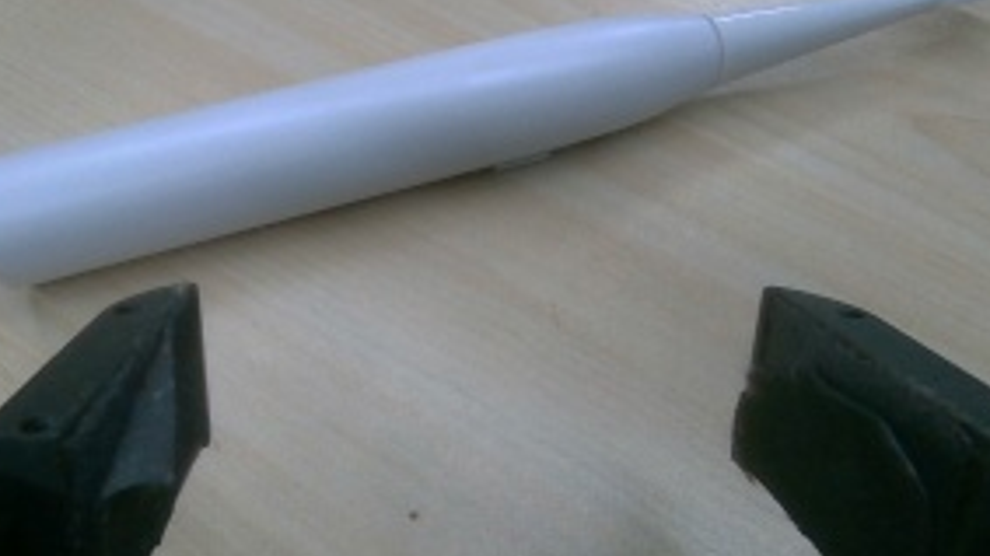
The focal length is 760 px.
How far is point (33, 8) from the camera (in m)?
0.197
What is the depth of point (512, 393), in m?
0.137
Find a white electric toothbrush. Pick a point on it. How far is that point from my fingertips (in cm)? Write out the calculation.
Where the fingertips would meet: pixel (464, 320), depth: about 11.2 cm
White electric toothbrush: pixel (78, 204), depth: about 14.0 cm
Ahead = object depth - fingertip depth = 14.0 - 11.2 = 2.8 cm
Right of the fingertips: about -6.9 cm
Down from the fingertips: about -2.0 cm
Straight-line distance = sqrt(ahead^2 + right^2 + down^2) = sqrt(2.8^2 + (-6.9)^2 + (-2.0)^2) = 7.7 cm
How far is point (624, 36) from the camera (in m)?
0.151
